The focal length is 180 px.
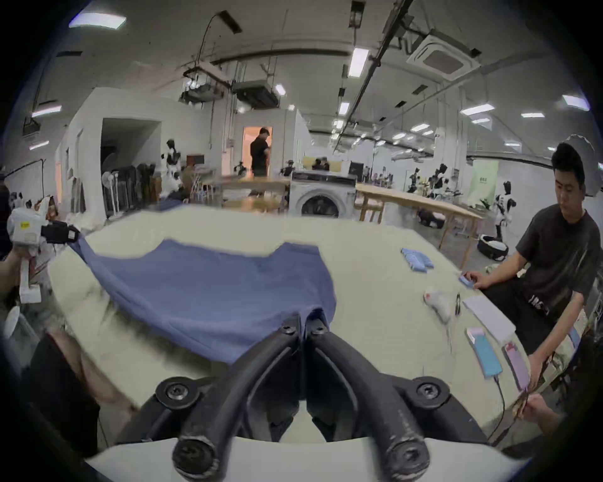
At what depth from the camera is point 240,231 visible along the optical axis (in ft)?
2.635

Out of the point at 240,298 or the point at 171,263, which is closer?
the point at 240,298

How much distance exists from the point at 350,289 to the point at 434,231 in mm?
4040

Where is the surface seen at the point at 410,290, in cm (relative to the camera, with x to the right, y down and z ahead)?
(33.5, 15.1, 47.1)

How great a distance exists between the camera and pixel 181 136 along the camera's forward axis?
4.031 metres

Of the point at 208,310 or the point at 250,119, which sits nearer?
the point at 208,310

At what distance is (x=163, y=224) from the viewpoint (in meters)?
0.792

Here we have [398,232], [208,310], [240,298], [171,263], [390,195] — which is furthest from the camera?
[390,195]

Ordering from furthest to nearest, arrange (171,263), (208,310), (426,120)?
(426,120) > (171,263) > (208,310)

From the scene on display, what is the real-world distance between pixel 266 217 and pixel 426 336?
96.7cm

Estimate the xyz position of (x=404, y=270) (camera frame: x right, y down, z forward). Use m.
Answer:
(0.381, 0.107, 0.587)

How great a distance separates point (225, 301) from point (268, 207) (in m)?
1.593

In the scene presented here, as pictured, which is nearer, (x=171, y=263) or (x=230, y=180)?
(x=171, y=263)

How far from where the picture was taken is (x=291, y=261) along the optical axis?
1.763 feet

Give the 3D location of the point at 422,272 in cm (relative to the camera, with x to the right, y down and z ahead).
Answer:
(45.9, 12.0, 57.1)

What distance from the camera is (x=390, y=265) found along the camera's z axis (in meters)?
0.614

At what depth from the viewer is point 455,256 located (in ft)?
6.986

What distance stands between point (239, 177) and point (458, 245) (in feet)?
12.886

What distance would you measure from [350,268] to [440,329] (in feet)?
1.111

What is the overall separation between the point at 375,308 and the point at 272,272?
0.288 m

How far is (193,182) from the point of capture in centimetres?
403.1

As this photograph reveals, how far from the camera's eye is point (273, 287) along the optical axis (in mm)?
427

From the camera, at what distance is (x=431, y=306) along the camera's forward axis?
0.393 meters
